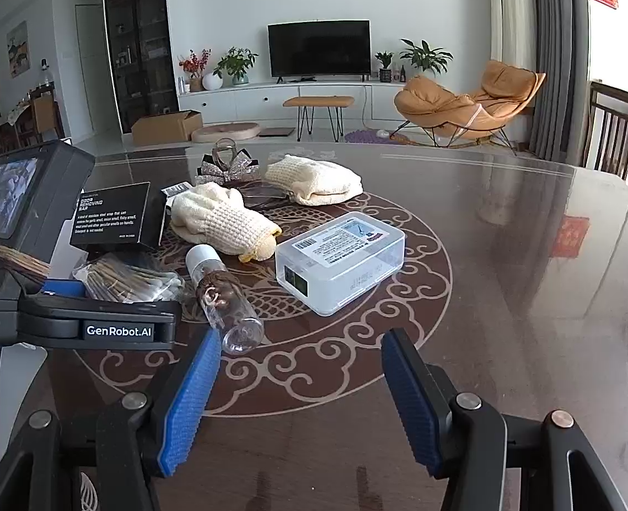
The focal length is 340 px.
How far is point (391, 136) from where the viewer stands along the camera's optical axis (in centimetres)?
214.6

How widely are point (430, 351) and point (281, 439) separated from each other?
0.358 feet

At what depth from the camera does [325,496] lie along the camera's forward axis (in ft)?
0.44

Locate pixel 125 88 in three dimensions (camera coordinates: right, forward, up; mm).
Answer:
(-1977, 2888, 1773)

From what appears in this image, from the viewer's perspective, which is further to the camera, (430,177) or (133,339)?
(430,177)

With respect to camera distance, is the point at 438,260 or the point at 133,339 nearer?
the point at 133,339

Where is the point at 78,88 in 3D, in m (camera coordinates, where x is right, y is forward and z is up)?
(-3.111, 3.320, 2.227)

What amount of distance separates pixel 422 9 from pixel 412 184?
2750 millimetres

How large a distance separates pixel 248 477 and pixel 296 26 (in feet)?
10.12

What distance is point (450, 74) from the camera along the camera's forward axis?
2.45m

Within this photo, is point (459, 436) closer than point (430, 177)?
Yes

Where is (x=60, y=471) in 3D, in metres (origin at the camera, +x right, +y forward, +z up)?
(-0.055, 0.048, -0.049)

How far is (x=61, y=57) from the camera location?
116.31 inches

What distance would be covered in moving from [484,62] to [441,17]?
52.5cm

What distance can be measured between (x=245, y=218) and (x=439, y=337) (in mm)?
189

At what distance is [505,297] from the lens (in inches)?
9.62

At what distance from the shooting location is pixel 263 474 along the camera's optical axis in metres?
0.14

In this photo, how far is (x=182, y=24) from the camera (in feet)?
8.14

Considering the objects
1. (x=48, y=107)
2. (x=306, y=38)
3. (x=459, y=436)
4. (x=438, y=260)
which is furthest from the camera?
(x=48, y=107)

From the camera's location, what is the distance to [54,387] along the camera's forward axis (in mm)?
169

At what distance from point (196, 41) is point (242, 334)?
10.940ft

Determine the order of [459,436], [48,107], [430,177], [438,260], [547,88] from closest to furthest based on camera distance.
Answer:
[459,436] < [438,260] < [430,177] < [547,88] < [48,107]

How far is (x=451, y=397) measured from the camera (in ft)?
0.26
